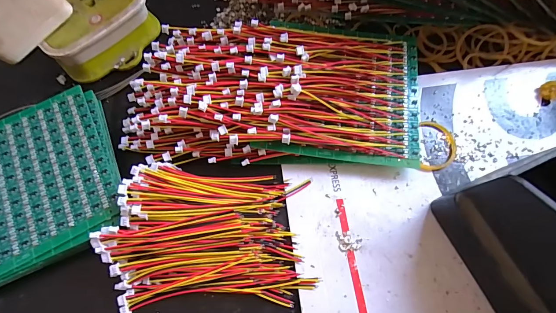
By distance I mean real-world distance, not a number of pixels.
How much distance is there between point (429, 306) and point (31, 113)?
0.838 ft

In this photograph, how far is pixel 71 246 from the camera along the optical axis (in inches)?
6.39

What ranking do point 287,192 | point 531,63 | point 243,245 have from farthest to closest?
point 531,63 → point 287,192 → point 243,245

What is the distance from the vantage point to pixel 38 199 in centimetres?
16.9

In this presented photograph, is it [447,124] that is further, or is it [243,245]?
[447,124]

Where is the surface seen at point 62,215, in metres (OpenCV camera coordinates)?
(-0.116, 0.032, 0.166)

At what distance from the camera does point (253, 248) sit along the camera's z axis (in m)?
0.164

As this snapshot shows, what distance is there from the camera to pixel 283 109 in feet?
0.593

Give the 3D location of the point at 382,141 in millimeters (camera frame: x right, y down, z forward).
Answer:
(62, -9, 186)

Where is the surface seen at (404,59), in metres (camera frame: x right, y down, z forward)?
(0.083, -0.064, 0.204)

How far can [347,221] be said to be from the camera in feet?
0.585

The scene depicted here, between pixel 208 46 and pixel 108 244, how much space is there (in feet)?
0.415

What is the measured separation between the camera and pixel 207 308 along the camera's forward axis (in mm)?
162

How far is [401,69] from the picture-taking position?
7.97 inches

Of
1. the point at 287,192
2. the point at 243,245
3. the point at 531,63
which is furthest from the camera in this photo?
the point at 531,63

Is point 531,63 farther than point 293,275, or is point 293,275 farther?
point 531,63

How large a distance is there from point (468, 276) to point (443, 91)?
11.4cm

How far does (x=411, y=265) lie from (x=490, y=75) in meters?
0.138

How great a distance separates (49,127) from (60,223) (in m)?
0.062

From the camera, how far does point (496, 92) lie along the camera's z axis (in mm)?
205

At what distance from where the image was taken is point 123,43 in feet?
0.708

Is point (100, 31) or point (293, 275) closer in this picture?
point (293, 275)

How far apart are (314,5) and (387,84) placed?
84 mm
